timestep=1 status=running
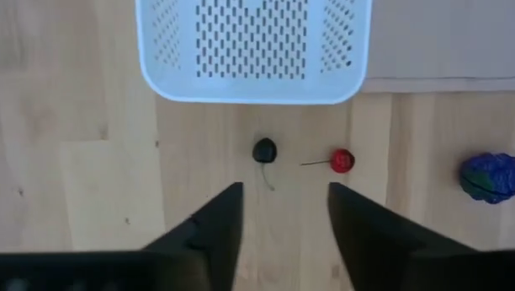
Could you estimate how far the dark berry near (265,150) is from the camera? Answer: 255 mm.
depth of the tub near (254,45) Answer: 247 mm.
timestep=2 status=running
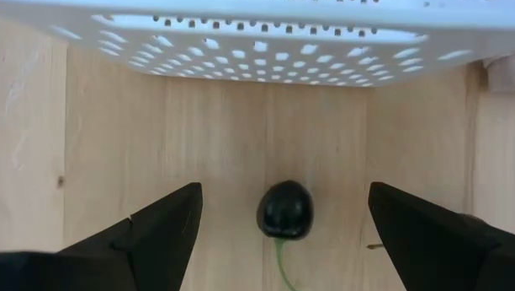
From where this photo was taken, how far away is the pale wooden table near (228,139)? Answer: 123 mm.
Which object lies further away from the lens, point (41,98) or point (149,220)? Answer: Point (41,98).
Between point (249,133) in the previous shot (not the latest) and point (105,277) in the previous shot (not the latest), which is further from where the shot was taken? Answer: Point (249,133) in the previous shot (not the latest).
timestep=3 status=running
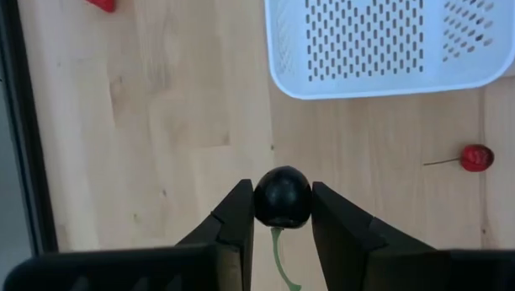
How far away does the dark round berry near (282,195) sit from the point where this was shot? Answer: 96 mm.
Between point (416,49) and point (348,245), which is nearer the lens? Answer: Point (348,245).
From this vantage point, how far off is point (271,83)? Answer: 269 mm.
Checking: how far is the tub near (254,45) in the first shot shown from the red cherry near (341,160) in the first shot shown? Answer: 135 mm.
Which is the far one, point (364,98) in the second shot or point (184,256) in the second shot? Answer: Point (364,98) in the second shot.
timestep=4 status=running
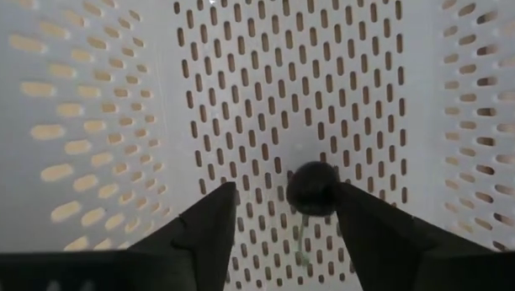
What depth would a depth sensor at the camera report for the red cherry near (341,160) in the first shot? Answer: 261 mm.
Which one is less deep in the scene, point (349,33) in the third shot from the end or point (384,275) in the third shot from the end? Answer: Point (349,33) in the third shot from the end.
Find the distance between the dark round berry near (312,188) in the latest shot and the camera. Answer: 113 mm.
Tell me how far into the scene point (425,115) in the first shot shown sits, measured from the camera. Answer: 271 mm.
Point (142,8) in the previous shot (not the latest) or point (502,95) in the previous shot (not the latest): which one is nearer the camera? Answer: Point (502,95) in the previous shot (not the latest).
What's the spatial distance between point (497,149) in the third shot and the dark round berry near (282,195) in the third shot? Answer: 241 mm.
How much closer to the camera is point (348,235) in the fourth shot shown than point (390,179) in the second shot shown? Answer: 27 mm.
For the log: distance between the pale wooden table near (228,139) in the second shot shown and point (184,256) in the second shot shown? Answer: 52 mm.
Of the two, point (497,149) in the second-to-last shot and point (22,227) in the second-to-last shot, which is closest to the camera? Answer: Point (497,149) in the second-to-last shot.
